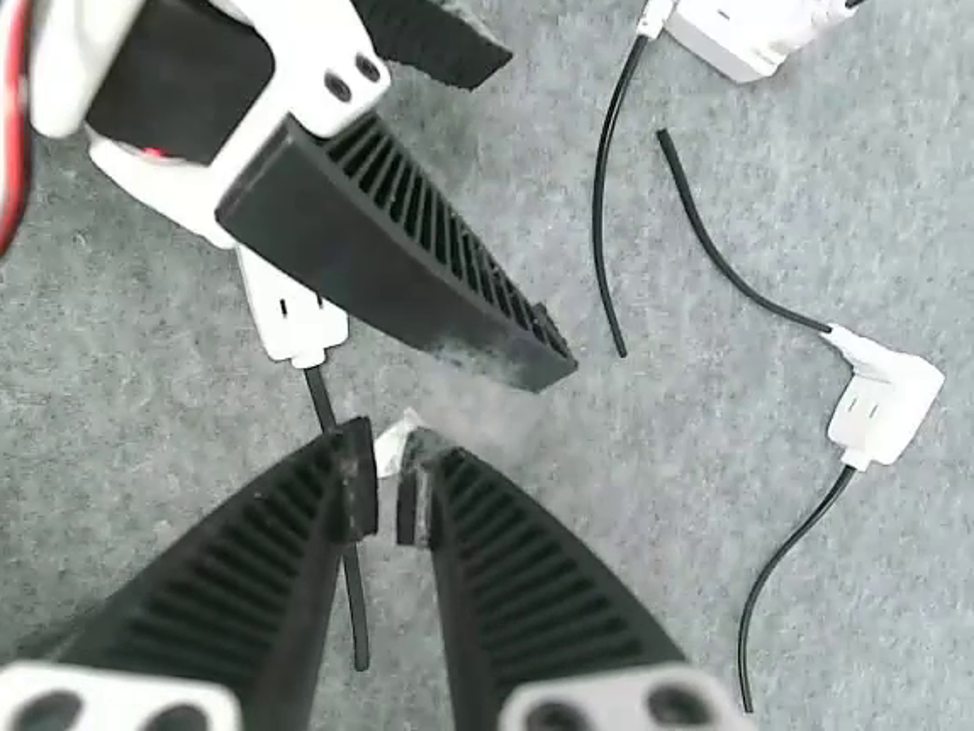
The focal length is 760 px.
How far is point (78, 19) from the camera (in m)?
0.108
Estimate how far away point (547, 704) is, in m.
0.073
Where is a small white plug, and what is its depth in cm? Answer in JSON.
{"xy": [893, 390], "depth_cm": 34.5}
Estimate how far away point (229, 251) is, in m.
0.258
